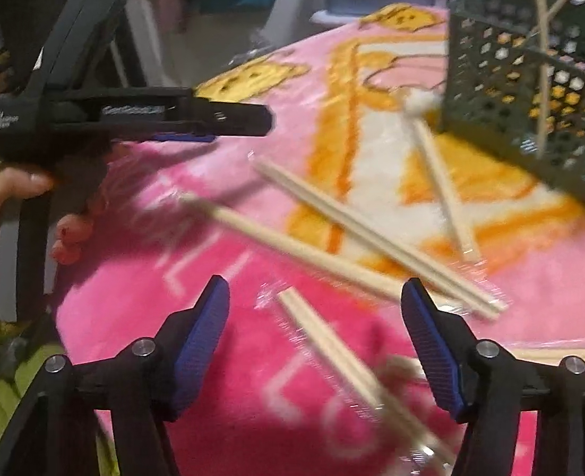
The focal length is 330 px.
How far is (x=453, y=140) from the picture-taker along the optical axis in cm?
23.6

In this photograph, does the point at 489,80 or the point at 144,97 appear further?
the point at 489,80

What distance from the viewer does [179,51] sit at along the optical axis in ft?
3.870

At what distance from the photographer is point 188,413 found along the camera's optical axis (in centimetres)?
13.4

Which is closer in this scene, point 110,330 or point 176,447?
point 176,447

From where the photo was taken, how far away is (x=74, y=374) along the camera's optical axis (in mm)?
71

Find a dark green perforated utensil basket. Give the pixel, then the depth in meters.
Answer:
(551,102), 0.168 meters

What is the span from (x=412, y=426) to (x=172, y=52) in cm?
150.6

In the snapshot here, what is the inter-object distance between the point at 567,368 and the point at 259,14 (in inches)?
48.37

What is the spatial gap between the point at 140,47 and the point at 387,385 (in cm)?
154.9

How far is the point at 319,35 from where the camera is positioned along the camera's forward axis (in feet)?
1.491

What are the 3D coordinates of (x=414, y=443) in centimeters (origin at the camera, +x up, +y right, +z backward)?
(-9.0, 4.9, -11.2)

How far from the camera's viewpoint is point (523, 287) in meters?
0.147

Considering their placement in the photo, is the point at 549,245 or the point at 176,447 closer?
the point at 176,447

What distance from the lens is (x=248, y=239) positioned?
19.9cm

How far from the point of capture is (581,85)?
134 millimetres

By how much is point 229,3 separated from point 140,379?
1.160 metres

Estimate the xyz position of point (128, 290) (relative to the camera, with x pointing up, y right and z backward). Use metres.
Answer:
(-0.035, -0.102, -0.184)
